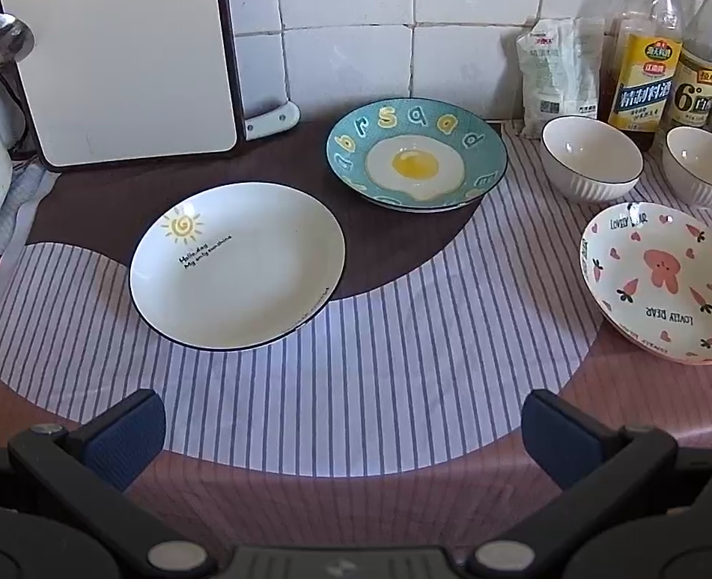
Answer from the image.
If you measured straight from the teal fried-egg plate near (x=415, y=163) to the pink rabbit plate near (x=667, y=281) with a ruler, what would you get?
29.6 centimeters

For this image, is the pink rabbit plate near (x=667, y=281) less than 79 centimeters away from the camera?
yes

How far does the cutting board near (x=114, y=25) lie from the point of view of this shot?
50.8 centimeters

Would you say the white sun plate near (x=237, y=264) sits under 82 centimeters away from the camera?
yes

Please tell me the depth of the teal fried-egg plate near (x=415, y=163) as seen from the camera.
60.2 centimeters

